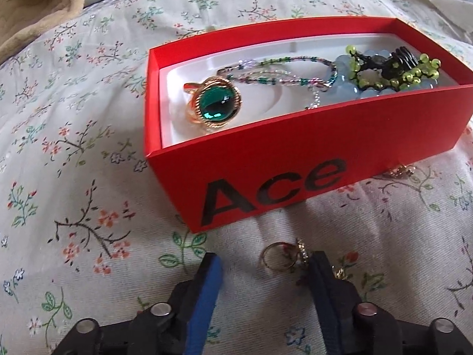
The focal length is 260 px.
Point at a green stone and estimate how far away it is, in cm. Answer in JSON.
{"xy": [217, 104], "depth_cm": 10.5}
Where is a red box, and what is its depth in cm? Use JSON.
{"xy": [236, 173], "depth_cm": 9.7}
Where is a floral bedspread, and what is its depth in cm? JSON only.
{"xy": [85, 235], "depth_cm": 11.4}
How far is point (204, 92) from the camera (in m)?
0.103
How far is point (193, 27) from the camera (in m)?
0.297
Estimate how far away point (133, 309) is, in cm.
9.8
